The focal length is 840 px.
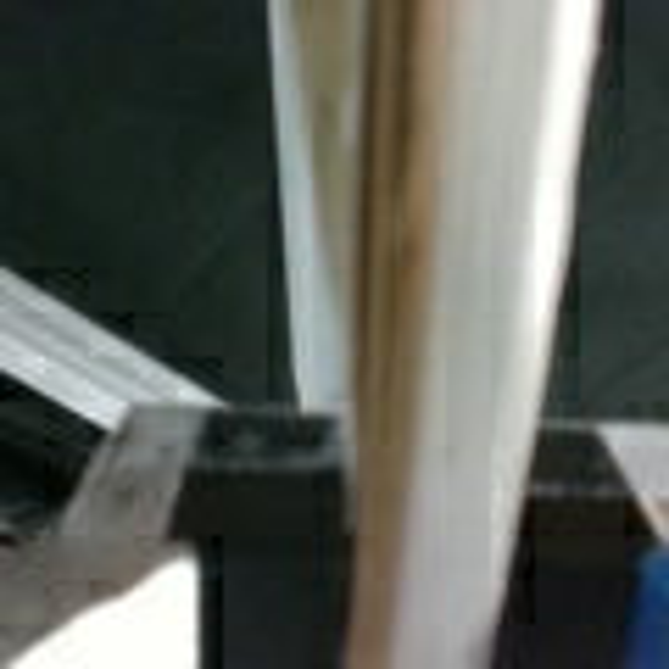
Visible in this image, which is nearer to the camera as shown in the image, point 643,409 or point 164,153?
point 164,153

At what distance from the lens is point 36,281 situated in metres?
0.72

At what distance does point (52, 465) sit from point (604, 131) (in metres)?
0.55

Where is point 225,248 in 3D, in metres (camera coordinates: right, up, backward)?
(-0.111, 0.092, -0.687)

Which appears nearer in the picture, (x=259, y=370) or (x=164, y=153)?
(x=164, y=153)

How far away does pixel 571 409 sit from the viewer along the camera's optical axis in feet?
2.49

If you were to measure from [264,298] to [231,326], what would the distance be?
4.3cm

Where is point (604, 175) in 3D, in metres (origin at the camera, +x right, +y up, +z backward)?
(0.181, 0.138, -0.634)

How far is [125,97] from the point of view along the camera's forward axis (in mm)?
624

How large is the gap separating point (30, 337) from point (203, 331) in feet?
0.81

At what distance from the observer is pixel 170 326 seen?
736 millimetres

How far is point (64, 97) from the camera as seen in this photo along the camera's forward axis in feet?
2.06

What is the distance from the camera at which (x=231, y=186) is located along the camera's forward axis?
656 mm

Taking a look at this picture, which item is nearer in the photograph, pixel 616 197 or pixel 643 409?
pixel 616 197

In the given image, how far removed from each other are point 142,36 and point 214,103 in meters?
0.06

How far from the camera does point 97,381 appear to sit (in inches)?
20.11

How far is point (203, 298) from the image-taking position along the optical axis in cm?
71.7

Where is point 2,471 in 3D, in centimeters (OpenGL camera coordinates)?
(-33.1, -10.1, -78.8)

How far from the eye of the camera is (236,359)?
75.0 centimetres

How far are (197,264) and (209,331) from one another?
65 millimetres

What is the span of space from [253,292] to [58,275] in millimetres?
165
